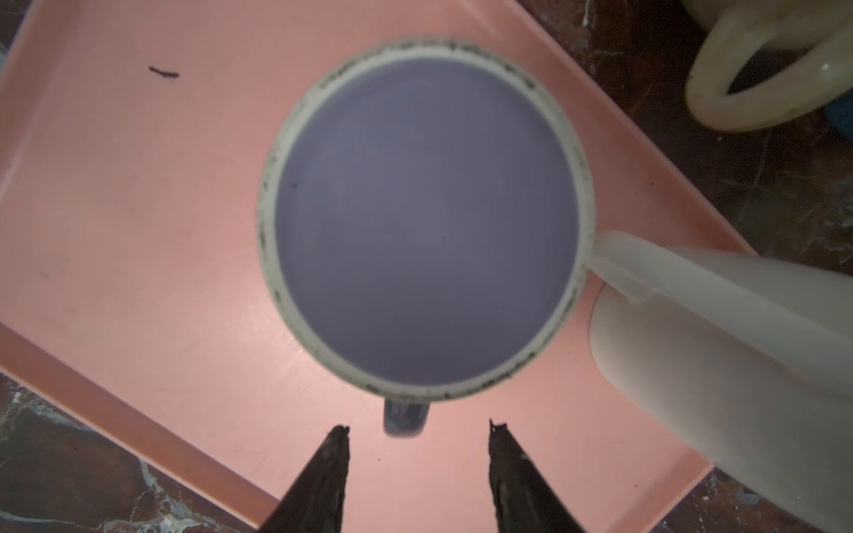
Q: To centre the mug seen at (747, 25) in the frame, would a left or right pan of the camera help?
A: Right.
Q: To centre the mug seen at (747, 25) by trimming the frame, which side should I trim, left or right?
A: Left.
